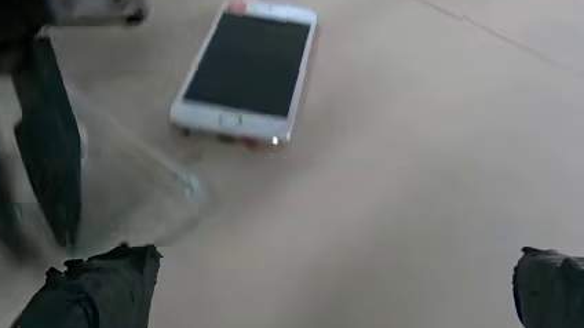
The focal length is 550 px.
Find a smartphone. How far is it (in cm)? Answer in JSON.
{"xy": [249, 69], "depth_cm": 26.2}
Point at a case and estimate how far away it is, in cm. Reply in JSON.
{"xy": [141, 190], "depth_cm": 21.2}
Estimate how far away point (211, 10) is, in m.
0.299
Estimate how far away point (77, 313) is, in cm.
7.0
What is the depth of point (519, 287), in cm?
9.9
